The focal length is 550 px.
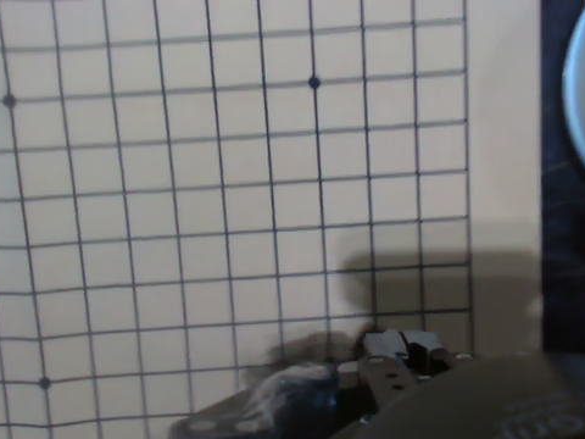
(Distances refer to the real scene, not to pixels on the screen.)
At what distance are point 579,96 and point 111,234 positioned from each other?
225 millimetres

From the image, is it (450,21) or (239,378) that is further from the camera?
(239,378)

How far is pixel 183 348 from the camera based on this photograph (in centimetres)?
28.0

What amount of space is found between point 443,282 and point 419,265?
15 mm

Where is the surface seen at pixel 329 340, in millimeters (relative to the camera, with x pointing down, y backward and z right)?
(61, -278, 19)

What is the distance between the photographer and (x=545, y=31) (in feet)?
0.840

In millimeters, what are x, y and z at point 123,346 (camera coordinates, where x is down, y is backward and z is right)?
(64, -280, -85)

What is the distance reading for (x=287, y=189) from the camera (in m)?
0.269

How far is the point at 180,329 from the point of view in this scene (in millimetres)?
279

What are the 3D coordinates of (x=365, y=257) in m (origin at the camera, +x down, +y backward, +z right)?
(0.019, -0.273, 0.036)

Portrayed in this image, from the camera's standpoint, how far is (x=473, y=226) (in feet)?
0.884

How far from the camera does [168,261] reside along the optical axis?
275 millimetres

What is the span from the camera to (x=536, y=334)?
27.6 cm

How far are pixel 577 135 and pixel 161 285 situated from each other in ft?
0.682

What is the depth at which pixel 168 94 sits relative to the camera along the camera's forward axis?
26.4 centimetres

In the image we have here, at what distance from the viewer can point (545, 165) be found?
26.5 cm

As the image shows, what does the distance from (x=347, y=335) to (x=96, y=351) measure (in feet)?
0.416

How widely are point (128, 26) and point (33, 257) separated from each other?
0.397ft

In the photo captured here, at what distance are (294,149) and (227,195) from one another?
0.040 m
